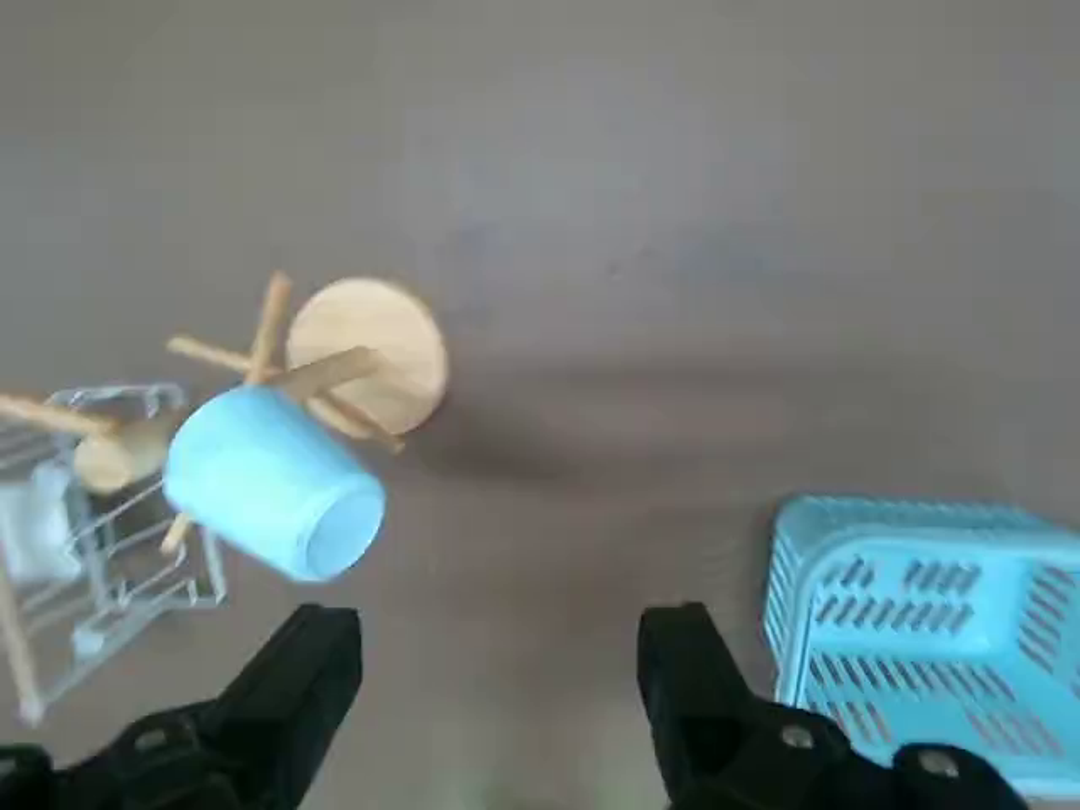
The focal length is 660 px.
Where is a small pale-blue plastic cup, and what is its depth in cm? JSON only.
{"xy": [257, 471], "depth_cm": 29.8}
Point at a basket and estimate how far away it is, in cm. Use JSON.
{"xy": [923, 620], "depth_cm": 63.1}
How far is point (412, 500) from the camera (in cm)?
64.3
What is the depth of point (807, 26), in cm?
52.8
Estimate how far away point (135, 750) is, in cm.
8.8
